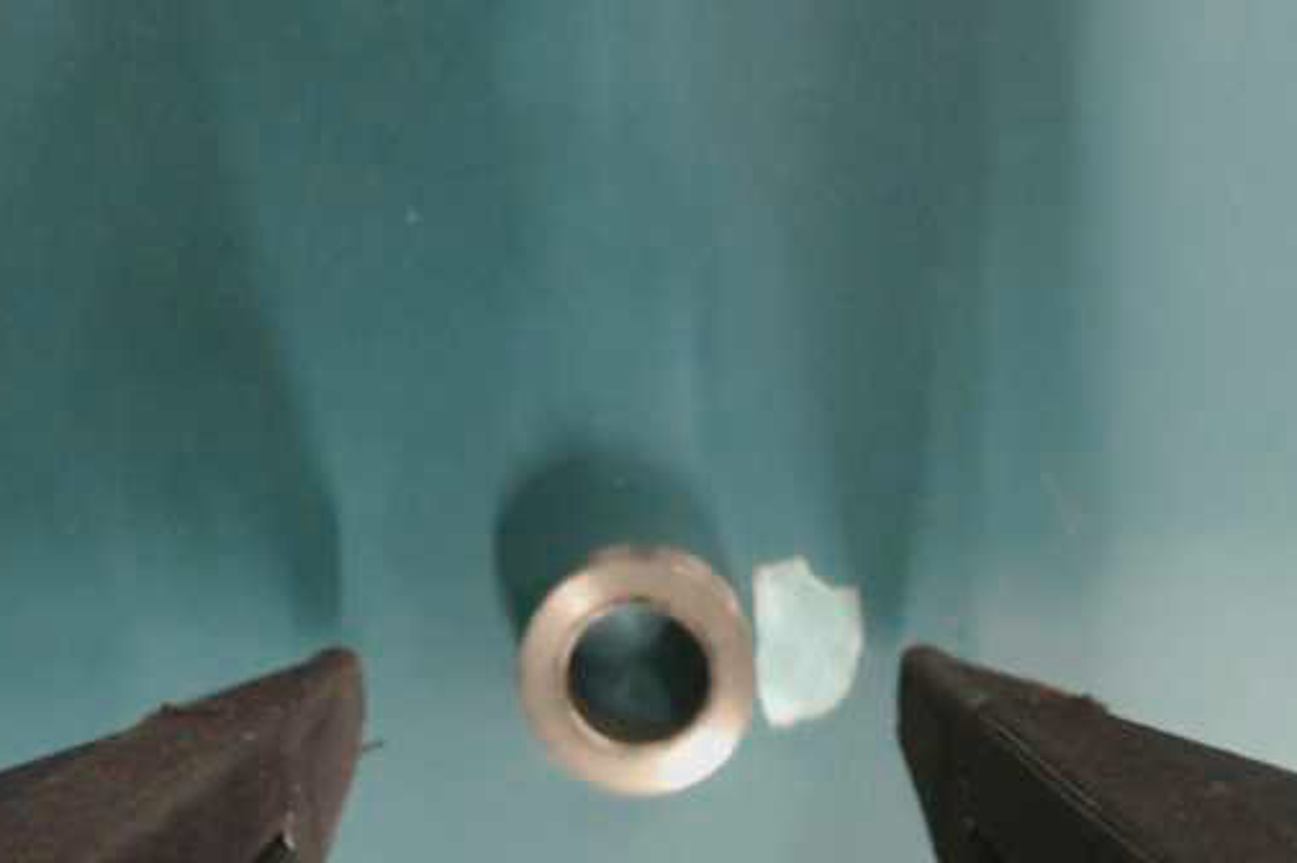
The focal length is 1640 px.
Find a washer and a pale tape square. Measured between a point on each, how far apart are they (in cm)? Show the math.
Washer: at (638, 669), depth ≈ 17.9 cm
Pale tape square: at (807, 640), depth ≈ 18.0 cm
Gap in the image plane ≈ 1.9 cm
Depth gap = 18.0 − 17.9 = 0.1 cm
Distance = √(gap in the image plane² + depth gap²) = √(1.9² + 0.1²) = 1.9 cm
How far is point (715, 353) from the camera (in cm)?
17.4
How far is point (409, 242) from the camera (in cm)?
17.2
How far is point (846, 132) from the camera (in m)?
0.17
